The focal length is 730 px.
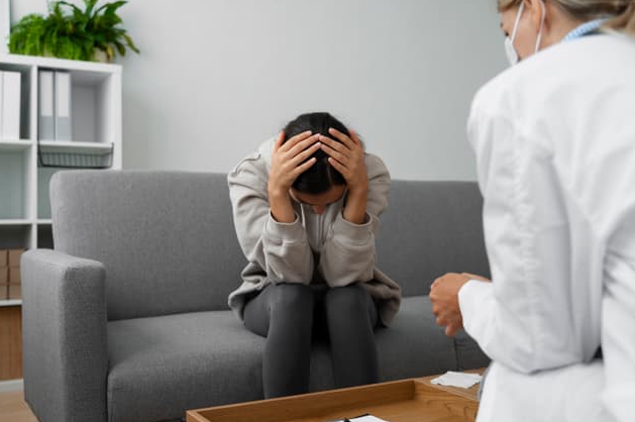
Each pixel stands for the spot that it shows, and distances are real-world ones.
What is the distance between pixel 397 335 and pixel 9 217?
1.88 m

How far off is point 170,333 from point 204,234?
464 mm

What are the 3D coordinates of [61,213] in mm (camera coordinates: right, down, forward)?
(-762, 8, 2174)

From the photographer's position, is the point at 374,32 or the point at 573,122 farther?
the point at 374,32

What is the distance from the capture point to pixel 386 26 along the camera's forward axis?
412 cm

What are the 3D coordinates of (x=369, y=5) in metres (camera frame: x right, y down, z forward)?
(0.29, -1.14, 4.07)

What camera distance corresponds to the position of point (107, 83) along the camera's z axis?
3.14m

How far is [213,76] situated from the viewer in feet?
11.9

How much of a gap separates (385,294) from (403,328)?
0.15m

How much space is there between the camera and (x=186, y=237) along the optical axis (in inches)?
90.1

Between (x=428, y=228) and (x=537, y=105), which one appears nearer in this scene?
(x=537, y=105)

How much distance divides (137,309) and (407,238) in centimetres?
101

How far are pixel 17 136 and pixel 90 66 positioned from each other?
42 cm

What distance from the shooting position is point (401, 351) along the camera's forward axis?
2.04m

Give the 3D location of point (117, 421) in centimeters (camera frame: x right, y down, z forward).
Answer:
(-45, 48, 165)

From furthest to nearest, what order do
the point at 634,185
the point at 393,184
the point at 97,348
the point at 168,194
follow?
the point at 393,184 → the point at 168,194 → the point at 97,348 → the point at 634,185

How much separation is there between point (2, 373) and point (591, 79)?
267cm

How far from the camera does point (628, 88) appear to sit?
689mm

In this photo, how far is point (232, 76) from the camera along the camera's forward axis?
3662 mm

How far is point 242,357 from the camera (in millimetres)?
1813

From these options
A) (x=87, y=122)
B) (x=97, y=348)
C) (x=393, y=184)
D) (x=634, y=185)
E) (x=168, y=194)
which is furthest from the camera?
(x=87, y=122)

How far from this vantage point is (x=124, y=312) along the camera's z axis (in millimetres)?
2171
